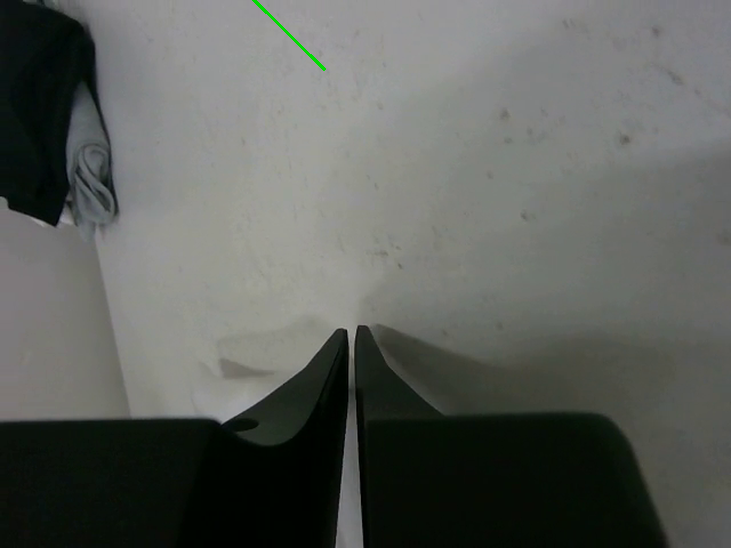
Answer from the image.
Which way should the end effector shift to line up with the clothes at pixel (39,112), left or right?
left
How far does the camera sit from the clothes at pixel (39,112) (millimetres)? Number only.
409
